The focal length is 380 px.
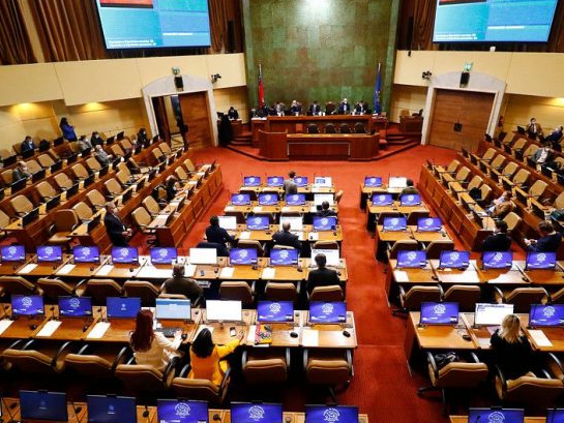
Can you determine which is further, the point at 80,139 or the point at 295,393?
the point at 80,139

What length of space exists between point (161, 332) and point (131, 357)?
54cm

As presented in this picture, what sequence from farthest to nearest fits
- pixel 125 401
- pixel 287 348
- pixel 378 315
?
pixel 378 315 > pixel 287 348 > pixel 125 401

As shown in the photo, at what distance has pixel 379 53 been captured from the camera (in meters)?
17.0

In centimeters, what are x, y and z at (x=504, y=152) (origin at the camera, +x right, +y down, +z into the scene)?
(711, -188, 1184)

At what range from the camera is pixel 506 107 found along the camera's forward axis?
14764 mm

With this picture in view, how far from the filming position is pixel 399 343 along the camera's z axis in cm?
602

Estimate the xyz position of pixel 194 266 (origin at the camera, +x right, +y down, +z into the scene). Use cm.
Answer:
(-155, 97, 683)

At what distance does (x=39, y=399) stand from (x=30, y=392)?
12 centimetres

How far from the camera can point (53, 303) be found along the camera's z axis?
6.52m

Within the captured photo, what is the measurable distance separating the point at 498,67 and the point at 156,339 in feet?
47.7

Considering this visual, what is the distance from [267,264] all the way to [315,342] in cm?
209

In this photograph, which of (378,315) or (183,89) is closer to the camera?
(378,315)

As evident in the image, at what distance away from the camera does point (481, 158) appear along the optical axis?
12.4m

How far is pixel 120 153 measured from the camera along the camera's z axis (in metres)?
14.0

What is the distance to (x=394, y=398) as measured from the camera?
16.6 ft

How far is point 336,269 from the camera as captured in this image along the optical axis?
6459 mm

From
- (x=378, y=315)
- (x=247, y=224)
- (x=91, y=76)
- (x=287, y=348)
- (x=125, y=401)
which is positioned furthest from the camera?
(x=91, y=76)

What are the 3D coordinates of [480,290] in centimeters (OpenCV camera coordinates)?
(319, 126, 594)

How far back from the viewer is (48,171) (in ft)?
37.0

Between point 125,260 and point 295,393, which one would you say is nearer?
point 295,393

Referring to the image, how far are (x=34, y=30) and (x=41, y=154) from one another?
4140 millimetres

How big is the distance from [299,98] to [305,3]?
13.2ft
